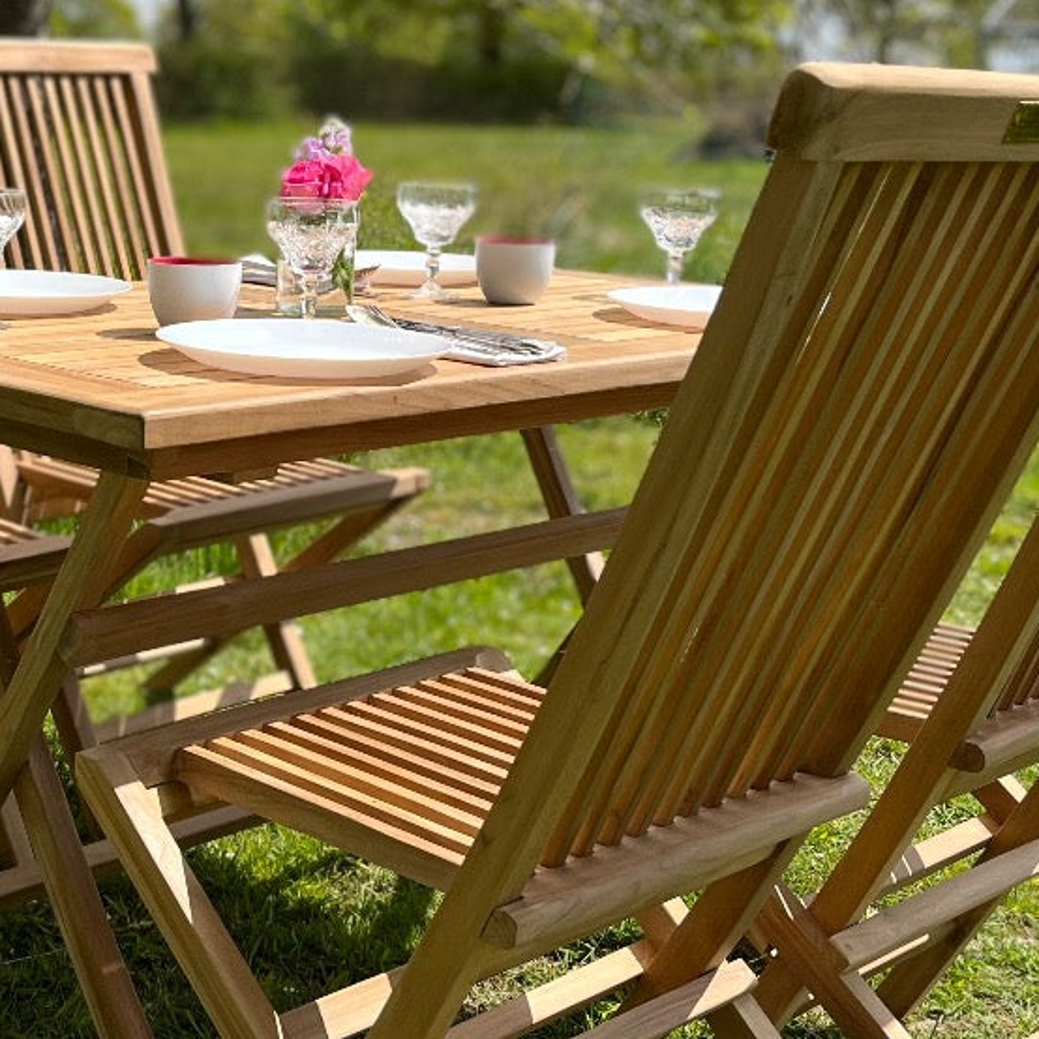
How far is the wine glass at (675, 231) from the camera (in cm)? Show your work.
Endpoints: (674, 189), (674, 284)
True size ≈ 14.0 cm
Size in the image = 284 − 189 = 95 px
Focal length ≈ 1900 px
Depth = focal length × true size / size in the image = 1900 × 14.0 / 95 = 280.0 cm
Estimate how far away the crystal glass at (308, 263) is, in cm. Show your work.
Endpoints: (310, 197), (310, 319)
True size ≈ 15.3 cm
Size in the image = 319 − 197 = 122 px
Depth = focal length × true size / size in the image = 1900 × 15.3 / 122 = 238.3 cm
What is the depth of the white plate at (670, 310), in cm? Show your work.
Endpoints: (607, 298), (715, 308)
True size ≈ 15.8 cm
Size in the image = √((715 − 607)² + (308 − 298)²) = 108 px
Depth = focal length × true size / size in the image = 1900 × 15.8 / 108 = 278.0 cm
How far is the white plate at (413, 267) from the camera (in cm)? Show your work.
Endpoints: (357, 269), (476, 269)
True size ≈ 18.8 cm
Size in the image = 476 − 357 = 119 px
Depth = focal length × true size / size in the image = 1900 × 18.8 / 119 = 300.2 cm
